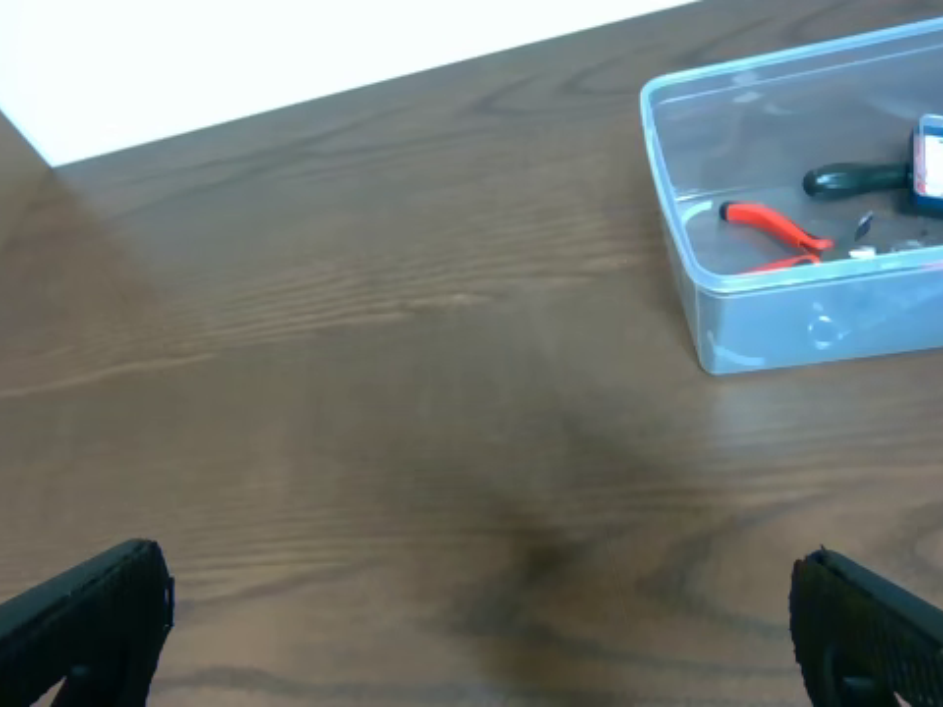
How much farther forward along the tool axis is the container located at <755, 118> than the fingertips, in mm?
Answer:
382
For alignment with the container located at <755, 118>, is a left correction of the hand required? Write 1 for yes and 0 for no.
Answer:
0
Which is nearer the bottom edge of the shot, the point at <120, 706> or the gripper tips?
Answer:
the point at <120, 706>
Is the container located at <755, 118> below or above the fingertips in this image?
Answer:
above
